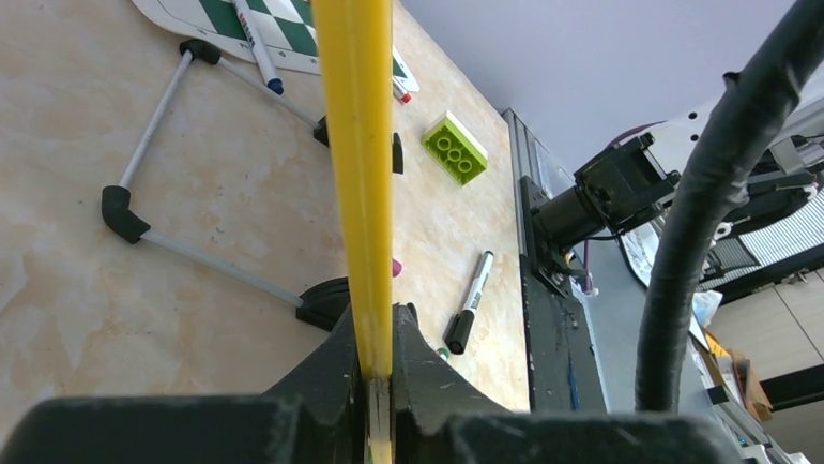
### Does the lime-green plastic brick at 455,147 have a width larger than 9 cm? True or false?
false

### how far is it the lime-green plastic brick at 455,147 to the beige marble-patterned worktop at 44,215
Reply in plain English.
Close to 36.7 cm.

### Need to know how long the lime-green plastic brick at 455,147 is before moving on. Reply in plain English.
close to 6.7 cm

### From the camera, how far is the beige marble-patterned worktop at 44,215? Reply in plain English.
17.8 cm, roughly.

